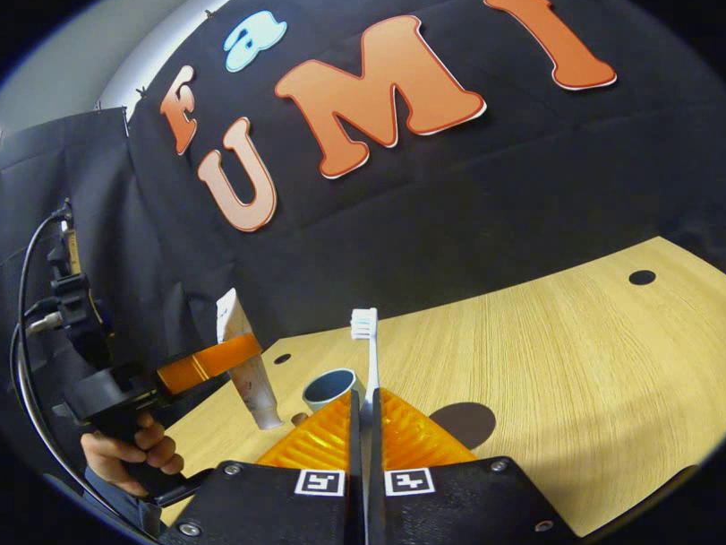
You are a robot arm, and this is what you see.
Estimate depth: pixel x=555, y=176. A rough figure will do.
38 centimeters
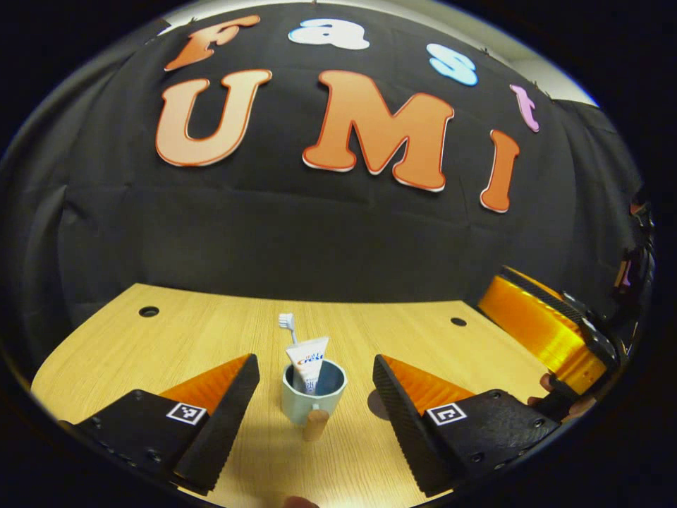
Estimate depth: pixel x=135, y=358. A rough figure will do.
24 centimeters
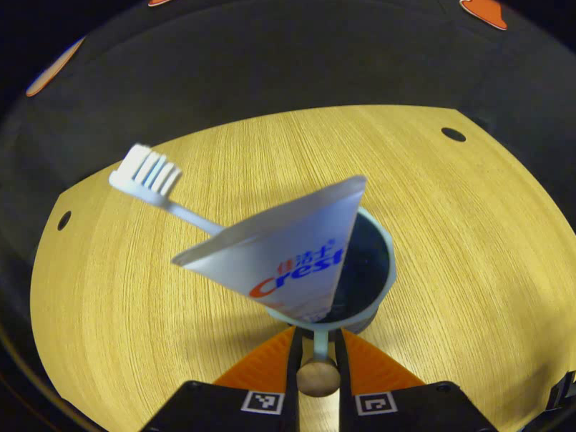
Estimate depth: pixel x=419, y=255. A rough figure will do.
22 centimeters
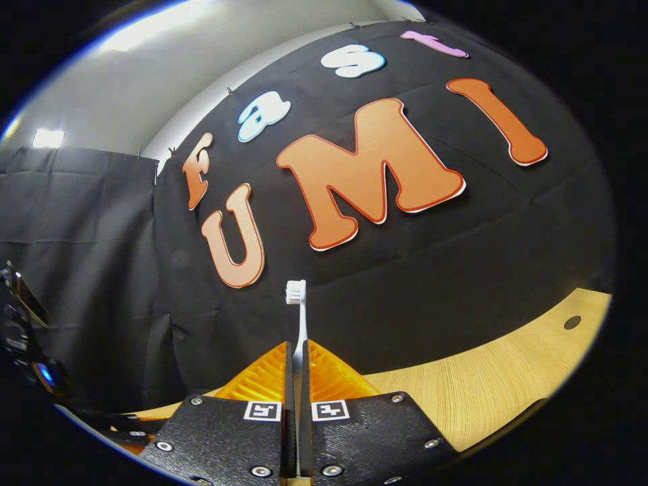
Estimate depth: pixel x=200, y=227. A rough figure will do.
69 centimeters
